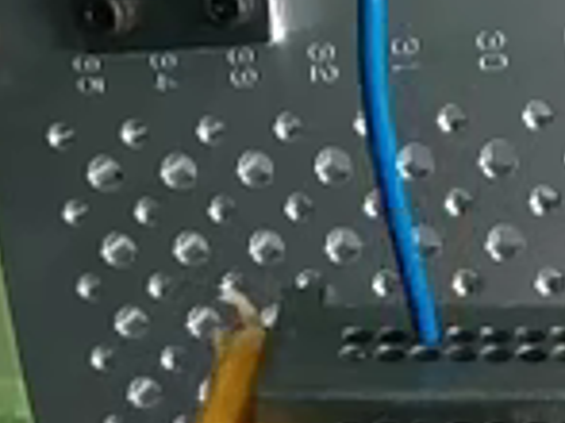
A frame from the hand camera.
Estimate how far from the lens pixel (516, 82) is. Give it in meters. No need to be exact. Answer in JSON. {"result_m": 0.25}
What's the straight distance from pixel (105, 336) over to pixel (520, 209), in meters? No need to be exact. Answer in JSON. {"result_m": 0.12}
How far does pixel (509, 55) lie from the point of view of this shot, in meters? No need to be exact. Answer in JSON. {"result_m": 0.25}
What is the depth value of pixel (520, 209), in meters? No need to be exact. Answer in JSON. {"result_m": 0.26}
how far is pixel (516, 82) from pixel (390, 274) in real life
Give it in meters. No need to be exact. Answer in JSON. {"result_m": 0.06}
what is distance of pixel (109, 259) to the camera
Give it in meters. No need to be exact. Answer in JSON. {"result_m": 0.30}
